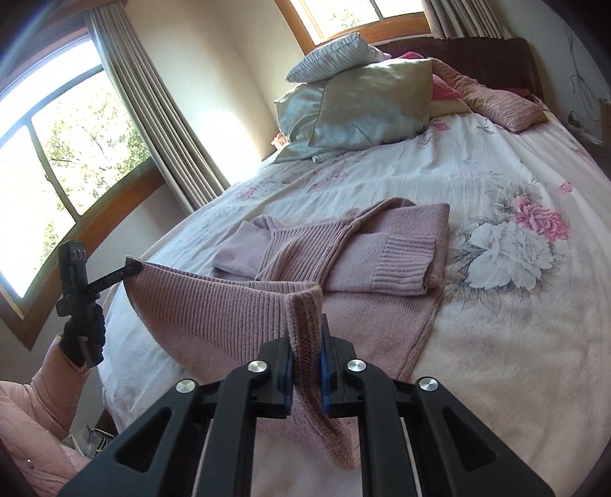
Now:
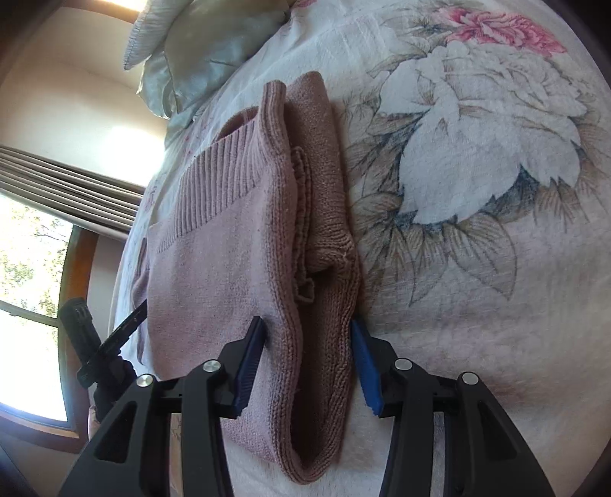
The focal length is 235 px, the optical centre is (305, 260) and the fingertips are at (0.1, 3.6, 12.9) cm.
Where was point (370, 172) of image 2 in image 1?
[457, 263]
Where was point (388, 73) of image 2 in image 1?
[478, 225]
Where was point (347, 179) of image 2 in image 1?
[446, 261]
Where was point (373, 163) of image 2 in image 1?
[459, 260]
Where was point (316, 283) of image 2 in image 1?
[427, 291]
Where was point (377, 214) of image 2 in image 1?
[455, 279]
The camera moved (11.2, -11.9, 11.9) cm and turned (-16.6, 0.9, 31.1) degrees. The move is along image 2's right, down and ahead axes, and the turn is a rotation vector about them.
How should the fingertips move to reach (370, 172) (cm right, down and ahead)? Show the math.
Match in image 1: (457, 263)
Lens distortion: too large to triangulate
Estimated depth: about 11.9 cm
Right of the camera: about 3.6 cm
Down from the camera: about -4.8 cm
Offset = (right, down, depth) - fingertips = (3.6, -4.8, 11.9) - (0.1, 3.6, 12.9) = (3.5, -8.4, -1.0) cm
Between the fingers? no
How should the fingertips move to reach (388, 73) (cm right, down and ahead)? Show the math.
Match in image 1: (478, 225)
Lens distortion: too large to triangulate
Estimated depth: about 11.7 cm
Right of the camera: about 5.8 cm
Down from the camera: about -13.0 cm
Offset = (right, down, depth) - fingertips = (5.8, -13.0, 11.7) - (0.1, 3.6, 12.9) = (5.7, -16.6, -1.2) cm
Between the fingers? no
